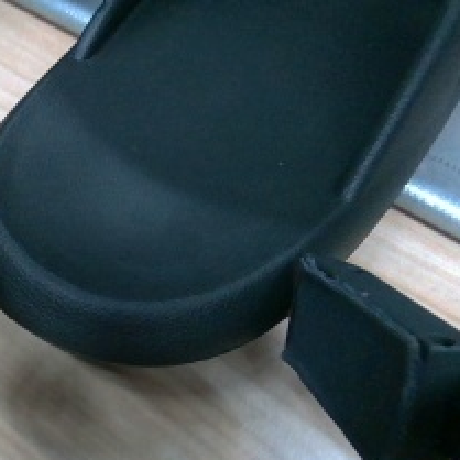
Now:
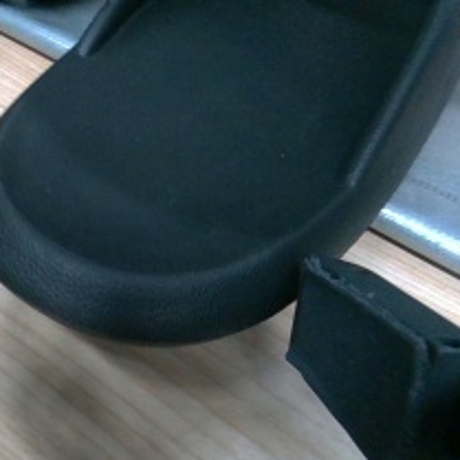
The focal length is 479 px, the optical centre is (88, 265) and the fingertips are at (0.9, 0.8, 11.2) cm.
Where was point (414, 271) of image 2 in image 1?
[427, 241]
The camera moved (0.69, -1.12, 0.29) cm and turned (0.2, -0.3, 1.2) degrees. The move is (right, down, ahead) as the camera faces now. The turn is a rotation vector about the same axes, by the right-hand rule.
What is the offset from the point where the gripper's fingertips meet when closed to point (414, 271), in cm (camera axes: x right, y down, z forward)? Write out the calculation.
Same point in image 1: (427, 241)
Lens distortion: small
Corrected for the turn = (427, 241) rotated by (-0.2, 0.3, -1.2) degrees = (430, 235)
Disparity in y = 235 - 271 = -36 px
Pixels from centre = 235 - 265 = -30 px
Depth = (focal length · move down - pixels from centre · move ahead) / disparity = (479 · (-1.12) - (-30) · 0.29) / (-36) = (-536.48 - (-8.7)) / (-36) = -527.78 / (-36) = 14.7 cm
Right of the camera ≈ 10.2 cm
Down from the camera ≈ 0.2 cm
From the fingertips = (right, down, depth) - fingertips = (10.2, 0.2, 14.7) - (0.9, 0.8, 11.2) = (9.3, -0.6, 3.5) cm
Between the fingers? no
